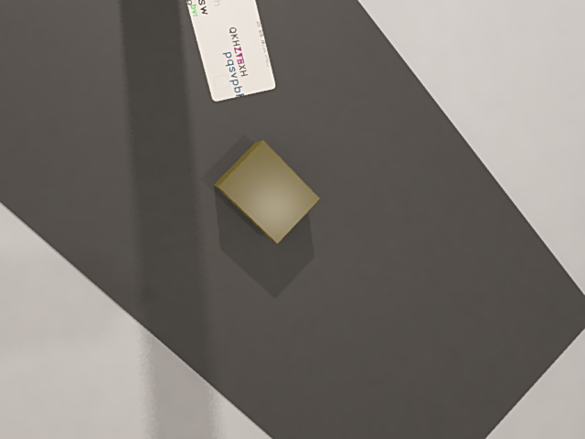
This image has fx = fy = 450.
(1) If you stretched a string from the card @ (231, 47) straight to the box @ (267, 191), how long would it be in inches? A rough figure will do. Digits only.
Solution: 5
(2) Compared with the spot at (251, 290), is the box @ (267, 191) farther from the camera? True or false?
Solution: false
(3) depth of the card @ (231, 47)
Use inches. A rough figure will do. Digits only.
Solution: 14
(4) Tell me: the spot at (122, 67) or the spot at (391, 104), which is nearer the camera?
Solution: spot at (122, 67)
(5) How far is the spot at (107, 201) from me, looking through this camera in inches? A rough figure will do. Digits only.
Solution: 14
(6) How far is the spot at (209, 198) from where the picture was taken in inches? A rough figure will do. Digits only.
Solution: 15
(7) The spot at (209, 198) is how far from the spot at (122, 67) in inches? A rough figure will do. Digits only.
Solution: 5
